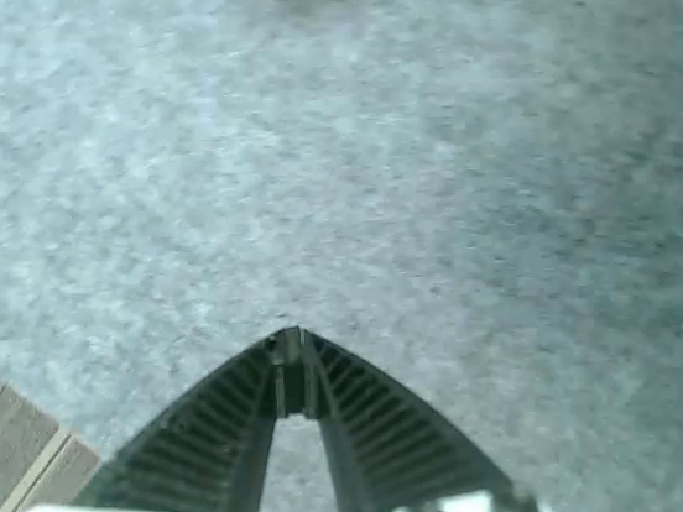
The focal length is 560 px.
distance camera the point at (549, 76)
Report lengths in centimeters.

Estimated at 20.3 centimeters.

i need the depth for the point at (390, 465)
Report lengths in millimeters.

The camera is 88 millimeters from the point at (390, 465).

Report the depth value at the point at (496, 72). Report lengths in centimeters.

Maybe 20.5 centimeters.

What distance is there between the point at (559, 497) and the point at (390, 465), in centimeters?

approx 16.6 centimeters

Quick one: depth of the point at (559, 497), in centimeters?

Maybe 22.1 centimeters.

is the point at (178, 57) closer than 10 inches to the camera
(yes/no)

Yes.

